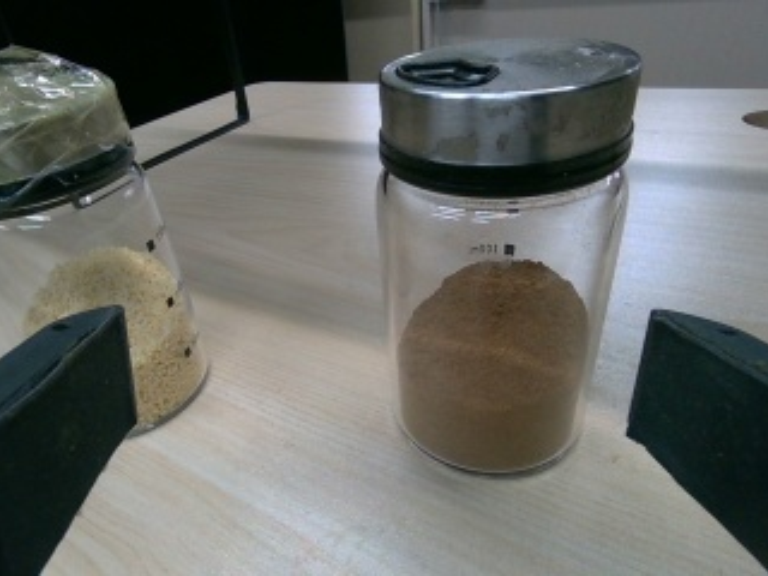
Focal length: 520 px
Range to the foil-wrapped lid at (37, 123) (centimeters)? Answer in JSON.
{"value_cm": 13.0}

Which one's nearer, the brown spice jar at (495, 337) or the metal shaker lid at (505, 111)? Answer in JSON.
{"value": "metal shaker lid"}

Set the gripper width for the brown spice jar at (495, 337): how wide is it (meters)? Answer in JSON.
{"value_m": 0.047}

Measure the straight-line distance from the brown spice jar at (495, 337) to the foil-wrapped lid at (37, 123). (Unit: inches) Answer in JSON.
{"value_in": 4.9}

